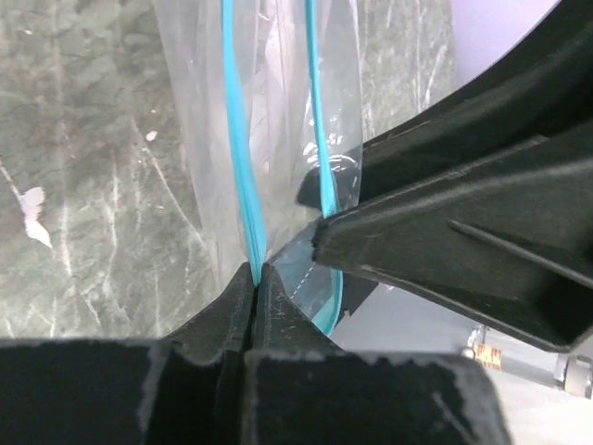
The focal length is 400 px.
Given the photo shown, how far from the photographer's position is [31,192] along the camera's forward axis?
20.3 centimetres

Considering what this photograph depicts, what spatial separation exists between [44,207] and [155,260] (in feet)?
0.250

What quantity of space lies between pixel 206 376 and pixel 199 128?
25.6 centimetres

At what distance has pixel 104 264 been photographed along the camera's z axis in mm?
237

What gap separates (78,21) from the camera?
212 mm

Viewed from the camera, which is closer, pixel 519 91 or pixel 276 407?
pixel 276 407

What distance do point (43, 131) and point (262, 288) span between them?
0.168m

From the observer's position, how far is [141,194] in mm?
251

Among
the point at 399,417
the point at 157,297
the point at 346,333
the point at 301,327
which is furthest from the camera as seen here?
the point at 346,333

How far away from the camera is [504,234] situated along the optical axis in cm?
10.7

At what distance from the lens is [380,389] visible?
32mm

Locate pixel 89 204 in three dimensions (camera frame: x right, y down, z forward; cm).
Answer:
(-12.1, -1.0, 22.7)

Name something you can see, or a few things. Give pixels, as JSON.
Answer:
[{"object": "zipper", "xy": [241, 167]}]

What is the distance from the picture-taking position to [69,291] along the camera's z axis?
0.733ft

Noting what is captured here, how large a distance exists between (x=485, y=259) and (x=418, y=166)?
0.035 meters

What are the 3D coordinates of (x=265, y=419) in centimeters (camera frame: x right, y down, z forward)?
(-0.2, 1.5, 3.0)

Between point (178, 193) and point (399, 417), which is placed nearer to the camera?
point (399, 417)

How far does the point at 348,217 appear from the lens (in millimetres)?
103
